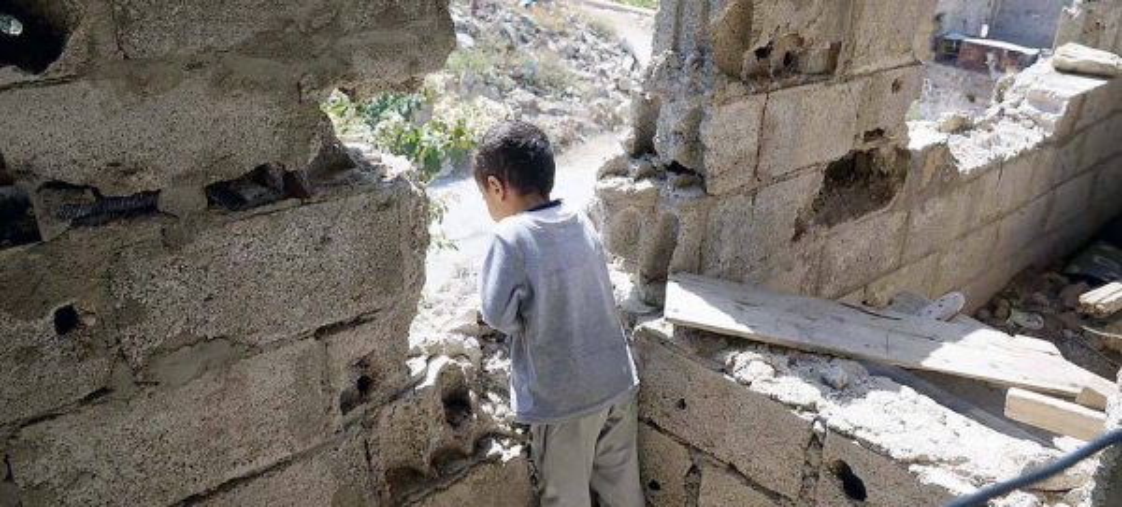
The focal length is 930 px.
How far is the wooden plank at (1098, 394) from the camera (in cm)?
316.6
